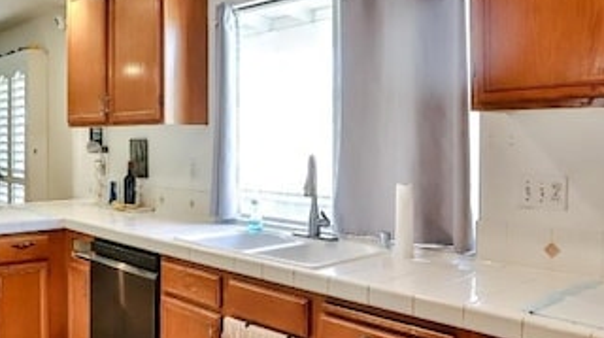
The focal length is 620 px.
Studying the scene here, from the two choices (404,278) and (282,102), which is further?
(282,102)

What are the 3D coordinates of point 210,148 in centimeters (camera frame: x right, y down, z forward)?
(-52, -12, 344)

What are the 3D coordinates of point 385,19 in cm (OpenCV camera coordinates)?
(33, -61, 261)

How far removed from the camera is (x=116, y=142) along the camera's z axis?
4.06 m

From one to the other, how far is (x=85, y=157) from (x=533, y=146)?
3.19m

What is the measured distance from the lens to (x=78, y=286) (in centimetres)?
320

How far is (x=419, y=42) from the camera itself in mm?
2507

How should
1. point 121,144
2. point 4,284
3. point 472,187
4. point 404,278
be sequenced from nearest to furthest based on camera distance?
point 404,278, point 472,187, point 4,284, point 121,144

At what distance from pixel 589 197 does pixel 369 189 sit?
835mm

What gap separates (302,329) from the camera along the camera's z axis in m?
2.18

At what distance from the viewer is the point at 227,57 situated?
3.26m

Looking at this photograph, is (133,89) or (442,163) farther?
(133,89)

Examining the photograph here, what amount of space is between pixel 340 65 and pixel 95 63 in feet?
5.55

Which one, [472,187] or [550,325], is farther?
[472,187]

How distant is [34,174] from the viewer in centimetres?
481

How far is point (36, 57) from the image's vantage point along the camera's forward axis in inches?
190

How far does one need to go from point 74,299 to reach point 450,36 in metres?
2.28

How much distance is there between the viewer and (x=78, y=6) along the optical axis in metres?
3.82

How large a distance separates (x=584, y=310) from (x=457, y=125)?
2.86ft

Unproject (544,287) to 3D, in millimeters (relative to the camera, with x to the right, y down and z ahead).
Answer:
(691, 343, 1969)

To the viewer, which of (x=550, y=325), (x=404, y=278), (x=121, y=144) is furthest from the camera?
(x=121, y=144)

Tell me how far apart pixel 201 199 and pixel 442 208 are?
4.87ft

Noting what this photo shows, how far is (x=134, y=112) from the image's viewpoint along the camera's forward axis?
11.1 ft
